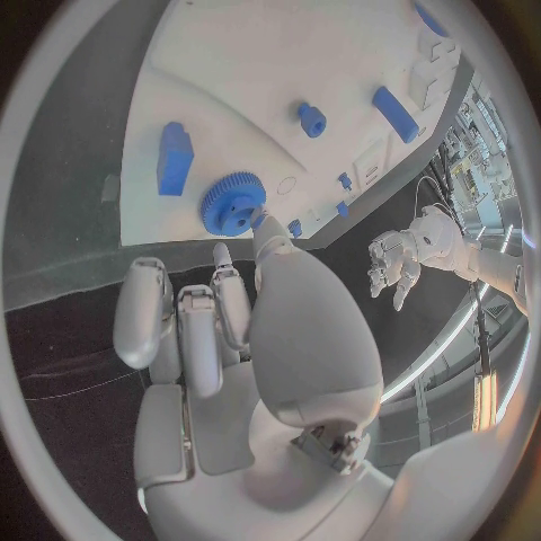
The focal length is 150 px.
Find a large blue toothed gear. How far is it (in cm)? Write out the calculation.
Position in the image: (228, 207)
Edges: (213, 233), (250, 174)
Size in pixels = sqrt((250 - 213)^2 + (233 - 174)^2) = 70 px
Physical size ≈ 5.2 cm
Distance from the camera = focal length * physical size / size in pixels = 150 * 5.2 / 70 = 11.1 cm
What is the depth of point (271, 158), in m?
0.110
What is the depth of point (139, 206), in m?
0.081
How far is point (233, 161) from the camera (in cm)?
9.7
